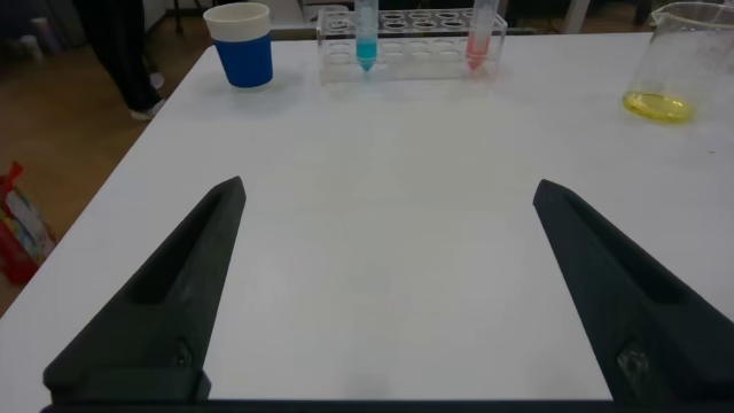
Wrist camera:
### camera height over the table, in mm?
226 mm

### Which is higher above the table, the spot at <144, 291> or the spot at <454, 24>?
The spot at <144, 291>

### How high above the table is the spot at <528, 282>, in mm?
0 mm

